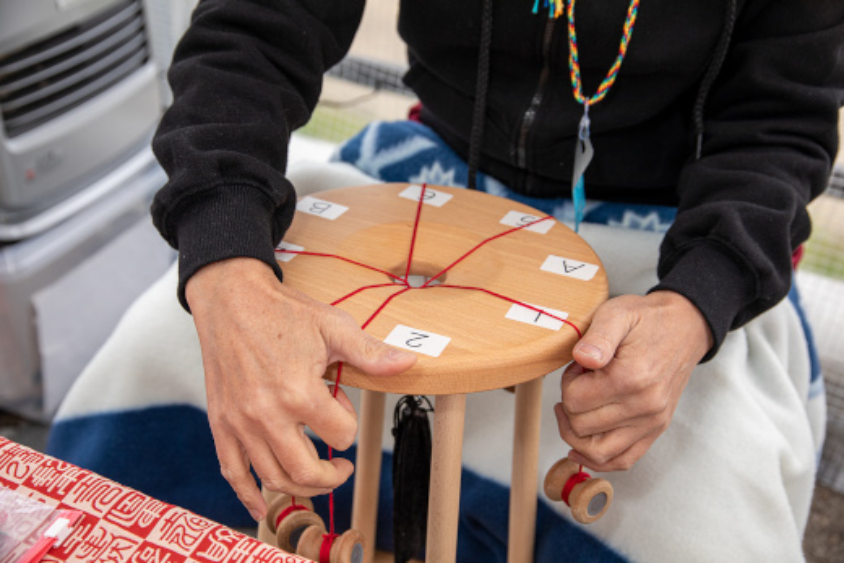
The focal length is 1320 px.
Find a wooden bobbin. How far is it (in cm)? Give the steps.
Position in the image: (580, 494)
Edge pixels: (549, 469), (606, 510)
Size in pixels = √((606 − 549)² + (510 − 469)²) = 70 px
Actual size ≈ 5.2 cm
Distance from the camera = focal length × actual size / size in pixels = 1320 × 5.2 / 70 = 98.1 cm
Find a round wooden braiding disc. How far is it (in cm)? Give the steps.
Position in the image: (445, 307)
Edge pixels: (286, 236), (588, 320)
Size in pixels = √((588 − 286)² + (320 − 236)²) = 313 px
Actual size ≈ 22.6 cm
Distance from the camera = focal length × actual size / size in pixels = 1320 × 22.6 / 313 = 95.3 cm
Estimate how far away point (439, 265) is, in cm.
97.0
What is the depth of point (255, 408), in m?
0.841
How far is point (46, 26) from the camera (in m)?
1.392
